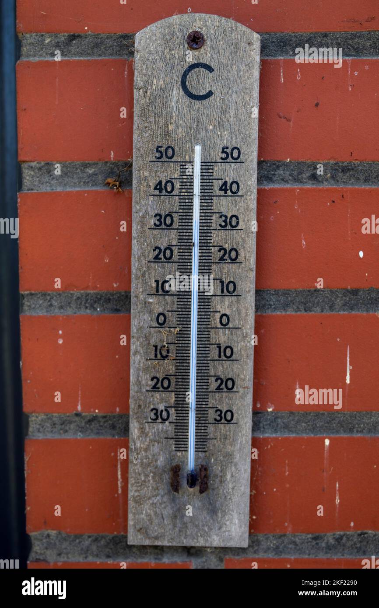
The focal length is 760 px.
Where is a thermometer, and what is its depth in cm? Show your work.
Location: (193, 283)
Edges: (190, 542), (197, 17)
Span in pixels = √((197 - 190)² + (542 - 17)²) = 525 px
True span ≈ 34.2 cm
Distance from the camera = focal length × true span / span in pixels = 760 × 34.2 / 525 = 49.5 cm
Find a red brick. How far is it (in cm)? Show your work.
Location: (111, 565)
Edges: (27, 565), (191, 565)
Span in pixels = 191 - 27 = 164 px
True span ≈ 11.1 cm
Distance from the camera = focal length × true span / span in pixels = 760 × 11.1 / 164 = 51.4 cm
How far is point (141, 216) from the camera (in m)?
0.49
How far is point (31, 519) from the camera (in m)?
0.51
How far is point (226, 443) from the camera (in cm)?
49.5
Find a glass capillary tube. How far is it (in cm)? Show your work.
Location: (194, 321)
Edges: (191, 486), (196, 143)
Span in pixels = √((196 - 191)² + (486 - 143)²) = 343 px
True span ≈ 22.3 cm
Distance from the camera = focal length × true span / span in pixels = 760 × 22.3 / 343 = 49.4 cm
